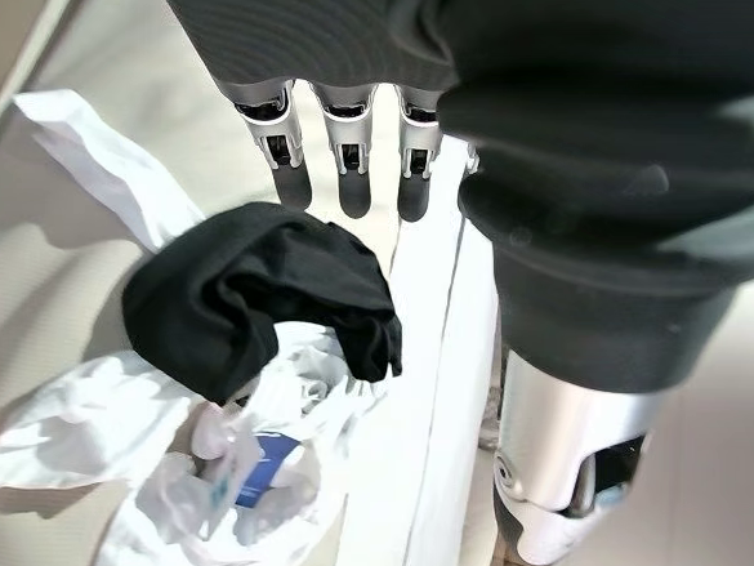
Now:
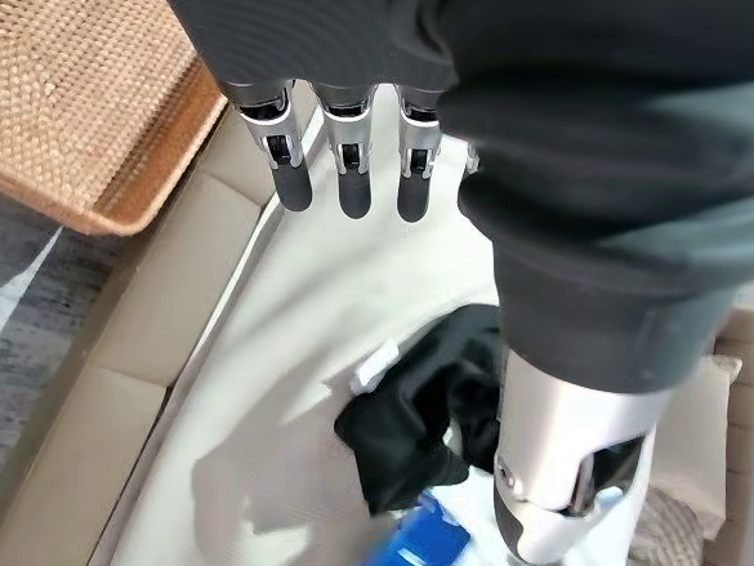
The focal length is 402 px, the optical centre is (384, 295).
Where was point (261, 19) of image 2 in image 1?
on the gripper
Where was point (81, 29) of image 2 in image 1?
out of view
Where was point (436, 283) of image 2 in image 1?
[223, 187]
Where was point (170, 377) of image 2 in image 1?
out of view
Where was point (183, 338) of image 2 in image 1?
out of view
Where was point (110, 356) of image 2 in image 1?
out of view
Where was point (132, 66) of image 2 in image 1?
out of view
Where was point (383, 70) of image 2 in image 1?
on the gripper
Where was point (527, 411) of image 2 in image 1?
on the gripper
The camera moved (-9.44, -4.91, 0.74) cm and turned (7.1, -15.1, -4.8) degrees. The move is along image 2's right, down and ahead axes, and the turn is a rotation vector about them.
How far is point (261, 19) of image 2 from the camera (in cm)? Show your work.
Same point in image 1: it moves with the camera, so can't triangulate
Depth ≈ 6.8 cm
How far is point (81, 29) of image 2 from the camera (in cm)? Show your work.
Same point in image 1: out of view, so can't triangulate
Depth ≈ 41.3 cm
